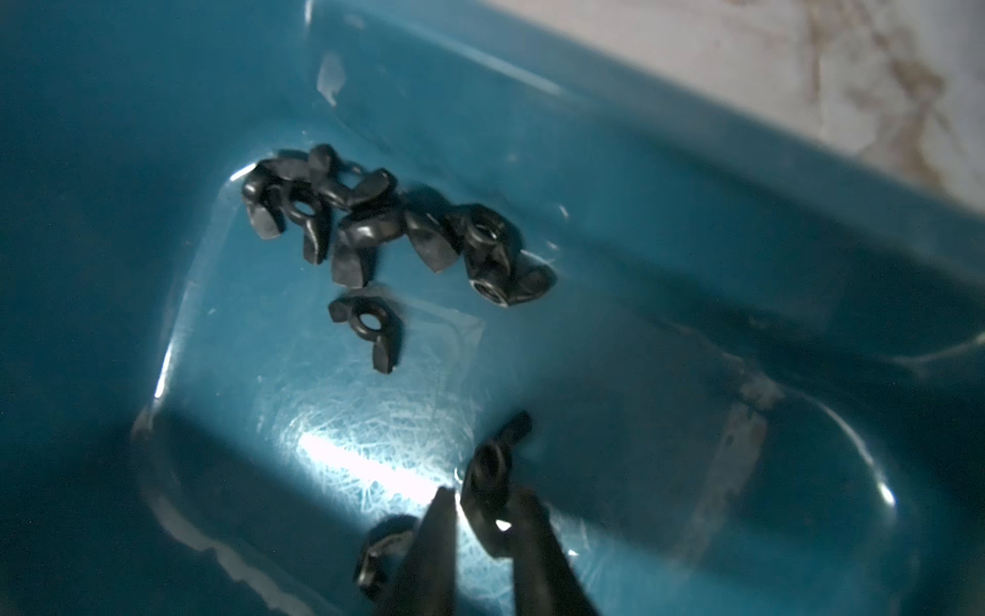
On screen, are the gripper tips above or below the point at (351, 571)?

above

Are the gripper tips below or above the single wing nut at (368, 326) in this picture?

below

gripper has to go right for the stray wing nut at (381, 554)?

nope

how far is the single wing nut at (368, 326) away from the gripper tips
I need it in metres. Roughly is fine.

0.06

